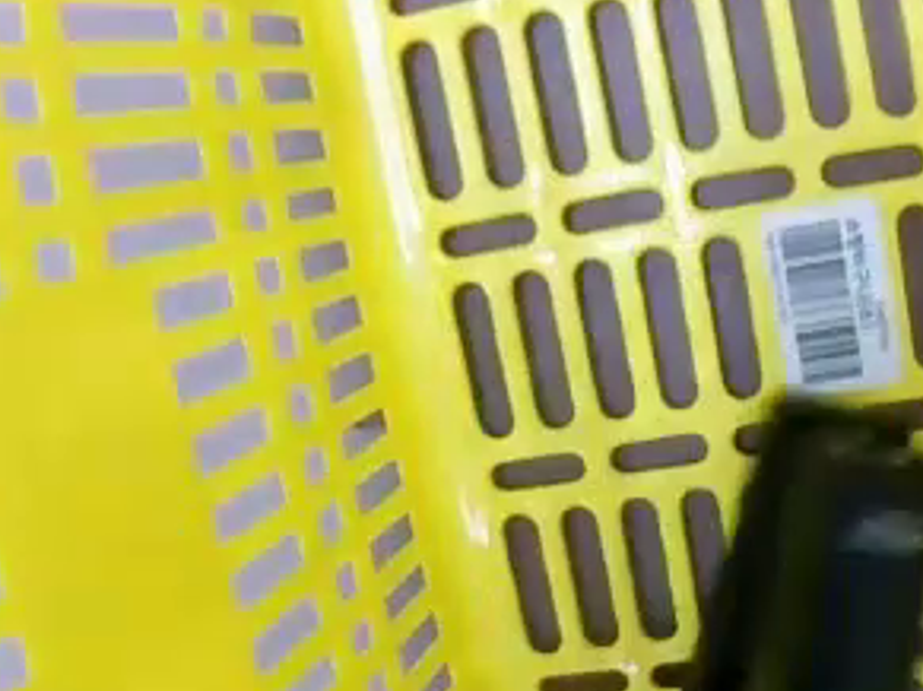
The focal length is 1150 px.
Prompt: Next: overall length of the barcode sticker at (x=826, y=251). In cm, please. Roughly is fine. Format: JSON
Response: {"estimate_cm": 4}

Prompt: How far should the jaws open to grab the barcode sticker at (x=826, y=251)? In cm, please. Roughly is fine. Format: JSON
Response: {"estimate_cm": 2}

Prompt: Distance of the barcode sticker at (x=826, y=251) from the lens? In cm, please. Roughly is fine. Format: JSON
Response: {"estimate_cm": 23}

